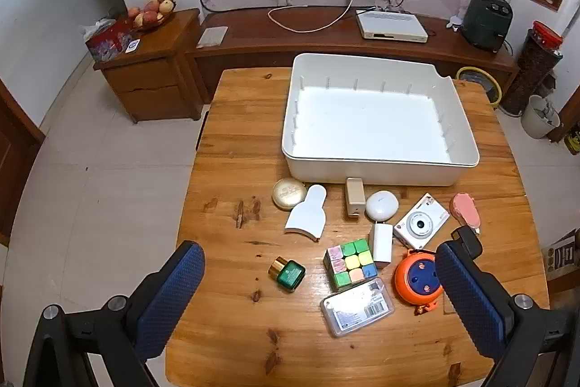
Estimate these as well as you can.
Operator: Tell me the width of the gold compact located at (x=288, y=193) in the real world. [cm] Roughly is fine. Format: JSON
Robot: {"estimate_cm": 5}
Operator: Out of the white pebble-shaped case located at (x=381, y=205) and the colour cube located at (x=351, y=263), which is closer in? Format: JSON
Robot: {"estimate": "colour cube"}
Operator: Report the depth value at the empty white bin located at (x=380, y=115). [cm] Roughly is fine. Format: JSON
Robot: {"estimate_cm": 53}
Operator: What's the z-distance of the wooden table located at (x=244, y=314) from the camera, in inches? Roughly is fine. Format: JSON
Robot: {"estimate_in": 13}
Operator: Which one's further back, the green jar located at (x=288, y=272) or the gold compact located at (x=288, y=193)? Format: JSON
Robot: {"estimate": "gold compact"}
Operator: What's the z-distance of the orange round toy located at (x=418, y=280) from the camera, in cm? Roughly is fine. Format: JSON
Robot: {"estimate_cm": 34}
